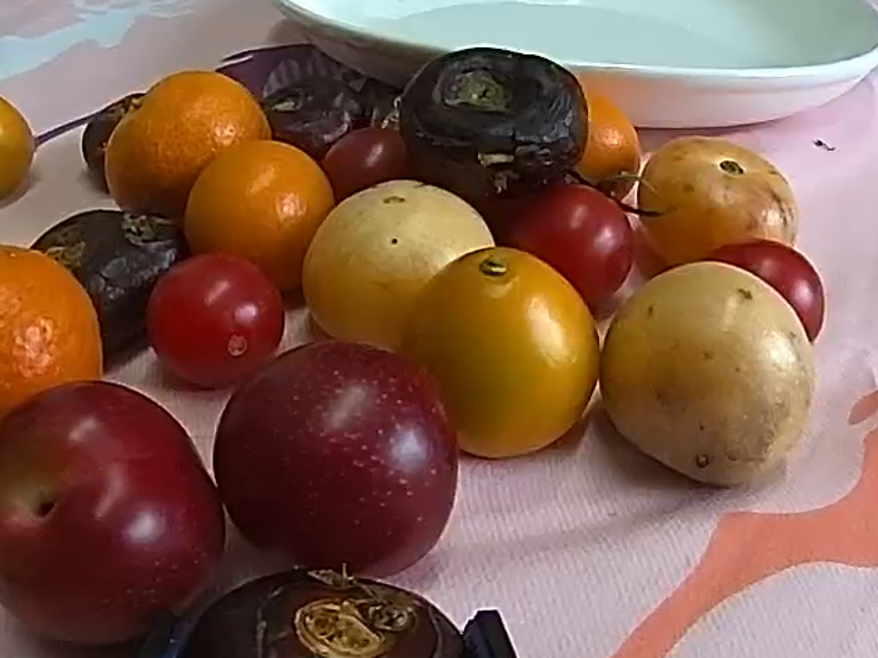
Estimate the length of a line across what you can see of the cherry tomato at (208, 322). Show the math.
Physical span: about 2.8 cm
Edges: (157, 355), (271, 282)
Apparent span = sqrt((271 - 157)^2 + (355 - 282)^2) = 135 px
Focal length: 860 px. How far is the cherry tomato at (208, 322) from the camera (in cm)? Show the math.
Distance = focal length * physical span / apparent span = 860 * 2.8 / 135 = 17.8 cm
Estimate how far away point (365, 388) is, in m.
0.129
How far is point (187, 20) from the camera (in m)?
0.393
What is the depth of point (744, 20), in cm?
32.9
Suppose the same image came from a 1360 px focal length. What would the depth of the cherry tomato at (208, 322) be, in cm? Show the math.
Distance = focal length * physical span / apparent span = 1360 * 2.8 / 135 = 28.2 cm
